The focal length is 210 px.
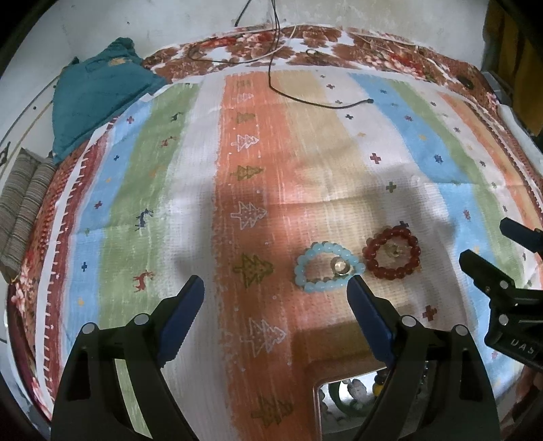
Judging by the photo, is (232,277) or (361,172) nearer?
(232,277)

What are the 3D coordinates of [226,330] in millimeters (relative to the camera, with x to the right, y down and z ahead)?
(-46, 103, 178)

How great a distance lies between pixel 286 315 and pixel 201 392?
12.2cm

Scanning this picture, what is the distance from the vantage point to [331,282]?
0.201 metres

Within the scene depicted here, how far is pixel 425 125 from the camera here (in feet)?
1.069

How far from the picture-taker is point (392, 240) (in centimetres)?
22.2

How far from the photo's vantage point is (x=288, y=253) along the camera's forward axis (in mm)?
220

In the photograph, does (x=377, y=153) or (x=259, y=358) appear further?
(x=377, y=153)

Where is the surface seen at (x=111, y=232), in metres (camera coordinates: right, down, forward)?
(-0.238, 0.013, 0.236)

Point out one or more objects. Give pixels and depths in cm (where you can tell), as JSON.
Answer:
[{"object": "teal cushion", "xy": [98, 95]}, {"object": "striped bedsheet", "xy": [322, 163], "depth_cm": 27.5}]

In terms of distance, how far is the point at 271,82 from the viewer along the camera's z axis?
0.389m

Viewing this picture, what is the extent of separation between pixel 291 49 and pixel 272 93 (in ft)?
1.050

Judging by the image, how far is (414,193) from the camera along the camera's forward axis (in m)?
0.241

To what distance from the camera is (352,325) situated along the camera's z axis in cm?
18.2

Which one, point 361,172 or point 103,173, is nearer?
point 361,172

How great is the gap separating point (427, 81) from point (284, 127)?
65.4cm

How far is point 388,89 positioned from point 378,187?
363 mm

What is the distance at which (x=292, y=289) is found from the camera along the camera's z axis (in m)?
0.200
